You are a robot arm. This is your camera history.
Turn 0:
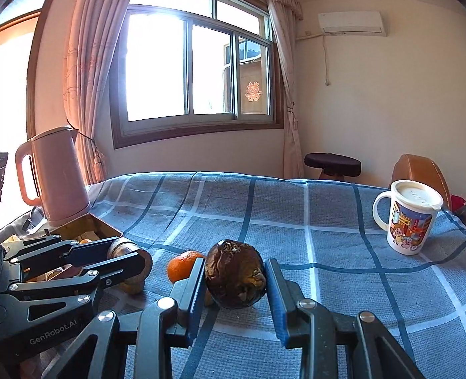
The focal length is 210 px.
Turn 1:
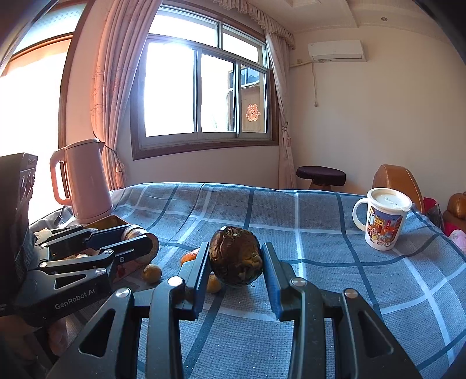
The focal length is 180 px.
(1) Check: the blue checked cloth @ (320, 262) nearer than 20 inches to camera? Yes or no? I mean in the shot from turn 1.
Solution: Yes
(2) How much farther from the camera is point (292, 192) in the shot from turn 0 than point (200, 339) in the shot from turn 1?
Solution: 9.1 inches
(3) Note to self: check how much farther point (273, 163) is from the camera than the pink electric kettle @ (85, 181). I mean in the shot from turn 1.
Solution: 76.1 inches
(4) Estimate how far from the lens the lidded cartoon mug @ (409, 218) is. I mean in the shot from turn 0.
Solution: 8.3 inches
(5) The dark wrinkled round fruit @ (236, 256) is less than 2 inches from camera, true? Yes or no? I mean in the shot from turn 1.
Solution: No
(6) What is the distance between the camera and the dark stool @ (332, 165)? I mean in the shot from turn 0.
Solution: 68.9 inches
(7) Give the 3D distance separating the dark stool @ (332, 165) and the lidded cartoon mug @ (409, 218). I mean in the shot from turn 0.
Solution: 67.1 inches
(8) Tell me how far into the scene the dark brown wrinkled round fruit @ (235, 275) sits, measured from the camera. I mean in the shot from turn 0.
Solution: 3.7 inches
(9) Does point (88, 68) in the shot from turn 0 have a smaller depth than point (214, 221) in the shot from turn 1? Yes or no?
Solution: No
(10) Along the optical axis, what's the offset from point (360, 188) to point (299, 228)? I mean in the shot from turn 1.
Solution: -61.2 inches
